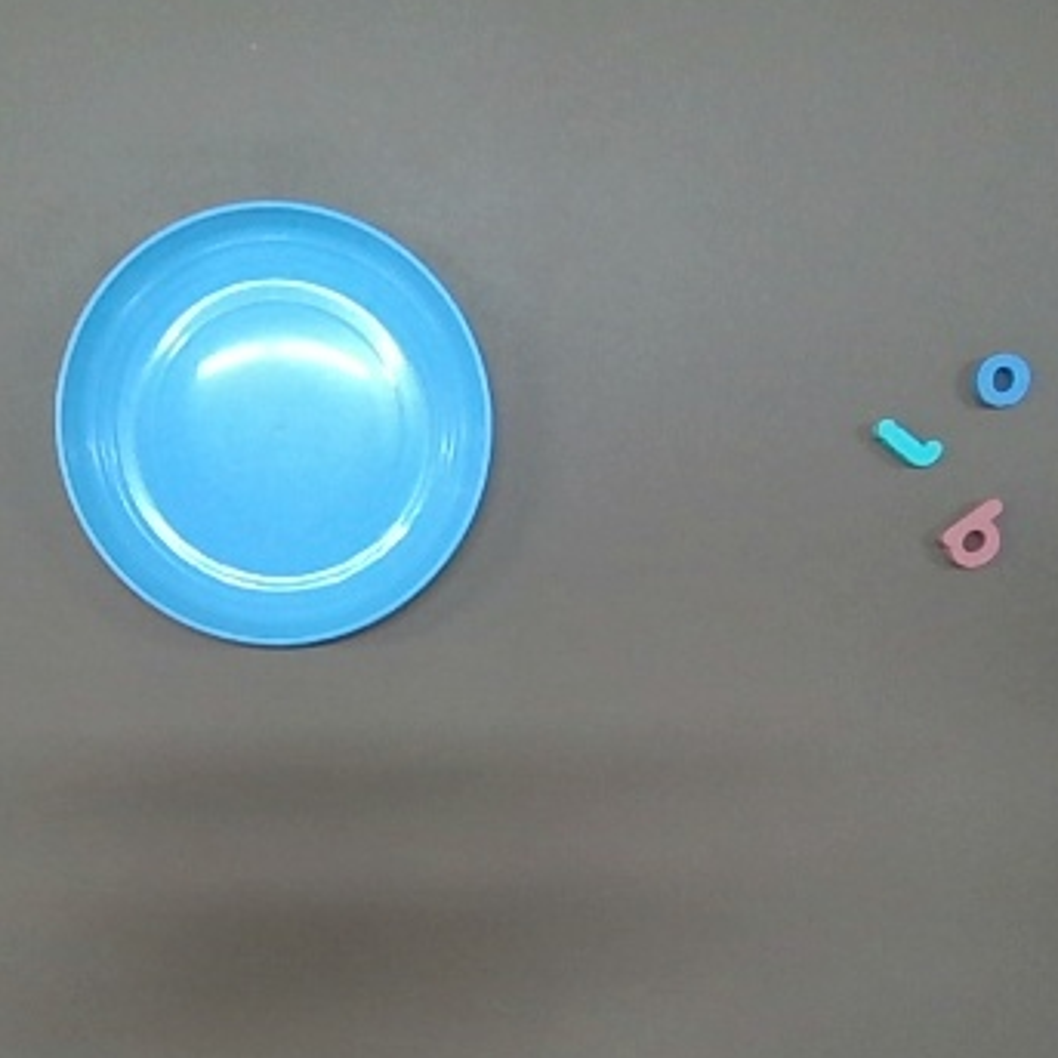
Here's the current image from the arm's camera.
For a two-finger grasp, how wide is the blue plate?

around 19.8 cm

